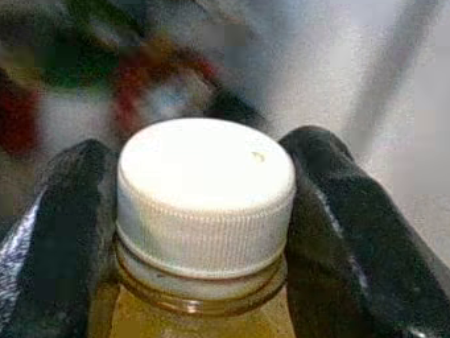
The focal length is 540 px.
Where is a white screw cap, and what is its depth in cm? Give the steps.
Position in the image: (203, 190)
Opposite edges: (118, 199), (292, 199)
Size in the image = 292 - 118 = 174 px
Physical size: about 2.5 cm
Distance = focal length * physical size / size in the image = 540 * 2.5 / 174 = 7.8 cm
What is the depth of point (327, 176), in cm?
7.5
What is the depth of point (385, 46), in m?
0.445
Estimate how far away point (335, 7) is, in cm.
48.6
